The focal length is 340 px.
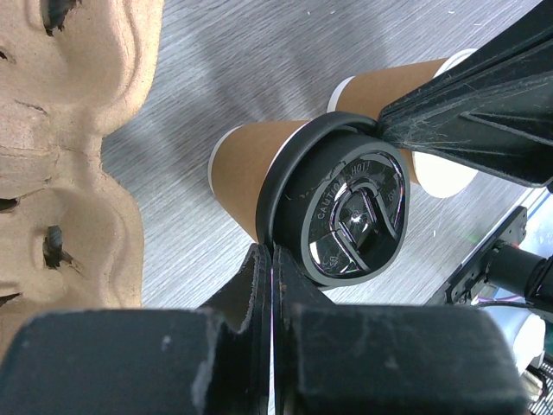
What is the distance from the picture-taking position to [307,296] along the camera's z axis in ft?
0.287

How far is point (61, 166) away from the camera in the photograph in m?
0.120

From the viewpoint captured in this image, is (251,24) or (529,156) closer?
(529,156)

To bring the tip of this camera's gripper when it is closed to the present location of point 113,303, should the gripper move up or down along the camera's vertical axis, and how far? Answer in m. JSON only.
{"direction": "down", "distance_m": 0.022}

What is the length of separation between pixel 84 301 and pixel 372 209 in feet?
0.459

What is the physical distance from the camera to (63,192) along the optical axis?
0.142 m

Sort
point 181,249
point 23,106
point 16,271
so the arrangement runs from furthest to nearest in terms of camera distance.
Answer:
point 181,249 > point 16,271 > point 23,106

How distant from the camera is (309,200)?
132mm

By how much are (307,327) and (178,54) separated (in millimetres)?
196

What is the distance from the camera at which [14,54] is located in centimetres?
12.9

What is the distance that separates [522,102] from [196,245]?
195 millimetres

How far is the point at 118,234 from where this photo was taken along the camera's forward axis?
13.6 centimetres

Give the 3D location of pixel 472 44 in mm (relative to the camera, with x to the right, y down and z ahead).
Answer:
(197, -166, 338)

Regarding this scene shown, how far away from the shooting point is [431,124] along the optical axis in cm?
14.7

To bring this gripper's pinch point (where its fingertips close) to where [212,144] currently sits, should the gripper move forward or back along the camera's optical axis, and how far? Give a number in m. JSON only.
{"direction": "forward", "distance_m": 0.069}

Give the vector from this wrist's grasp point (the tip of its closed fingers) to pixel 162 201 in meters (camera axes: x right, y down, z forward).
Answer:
(-0.069, -0.023, 0.062)

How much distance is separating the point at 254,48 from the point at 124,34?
0.372 feet

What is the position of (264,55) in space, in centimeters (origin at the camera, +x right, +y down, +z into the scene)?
(-0.8, -10.0, 22.1)

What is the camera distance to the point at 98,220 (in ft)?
0.455

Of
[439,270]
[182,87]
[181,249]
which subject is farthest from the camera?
[439,270]

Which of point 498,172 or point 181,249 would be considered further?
point 181,249

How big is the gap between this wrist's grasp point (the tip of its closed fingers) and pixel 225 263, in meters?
0.110

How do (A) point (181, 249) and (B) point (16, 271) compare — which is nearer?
(B) point (16, 271)

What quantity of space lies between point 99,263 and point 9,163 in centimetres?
5.2

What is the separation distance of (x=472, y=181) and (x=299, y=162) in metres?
0.367

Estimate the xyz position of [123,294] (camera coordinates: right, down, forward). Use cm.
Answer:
(-6.5, 3.6, 14.3)

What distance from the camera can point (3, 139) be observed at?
9.8 cm
